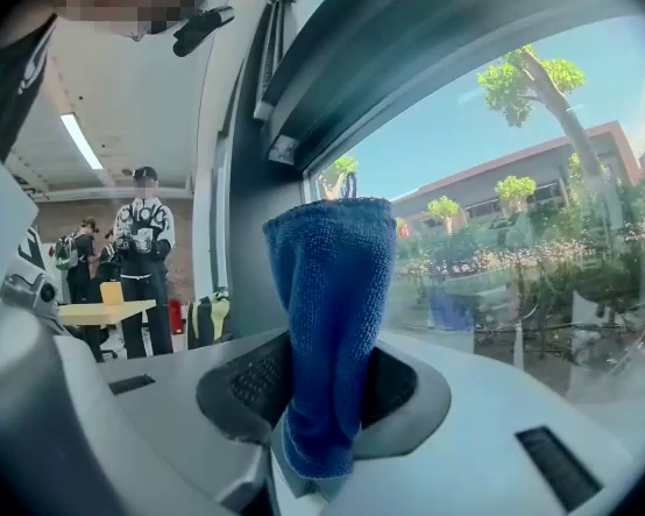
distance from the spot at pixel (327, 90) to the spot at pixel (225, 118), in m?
2.280 m
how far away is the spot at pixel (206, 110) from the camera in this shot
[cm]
134.3 cm
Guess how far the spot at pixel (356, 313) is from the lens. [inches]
2.7 in
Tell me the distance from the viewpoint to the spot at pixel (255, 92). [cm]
23.6 cm
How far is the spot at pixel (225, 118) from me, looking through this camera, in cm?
152.8 cm
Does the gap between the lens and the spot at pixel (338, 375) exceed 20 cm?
No
